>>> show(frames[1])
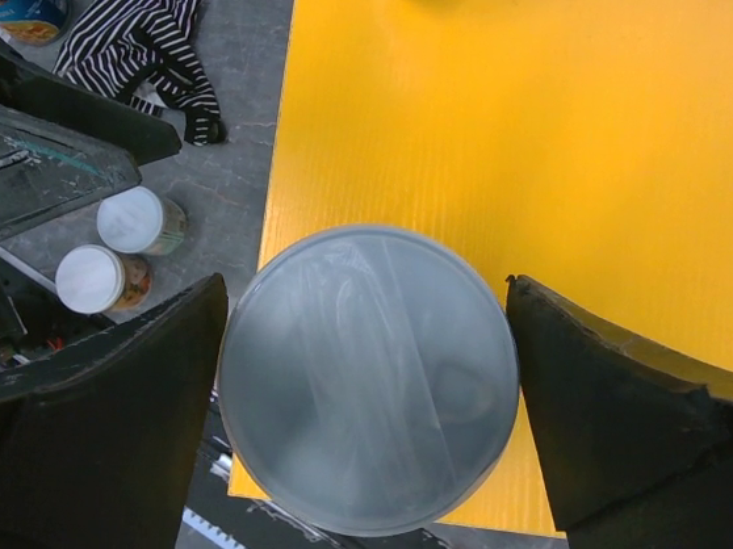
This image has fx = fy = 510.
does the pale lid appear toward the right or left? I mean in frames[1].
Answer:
left
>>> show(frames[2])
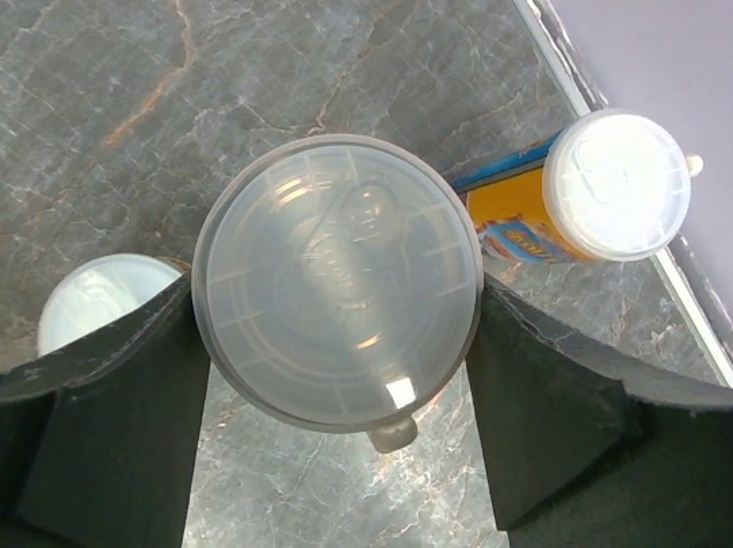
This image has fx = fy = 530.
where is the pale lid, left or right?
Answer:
right
